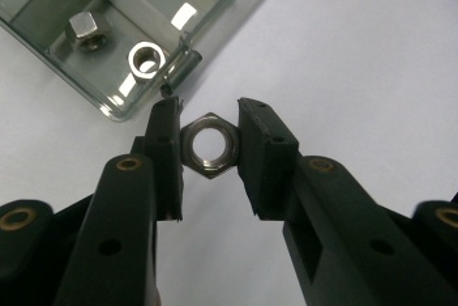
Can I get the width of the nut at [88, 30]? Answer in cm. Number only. 2.3
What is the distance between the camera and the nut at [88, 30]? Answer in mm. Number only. 148
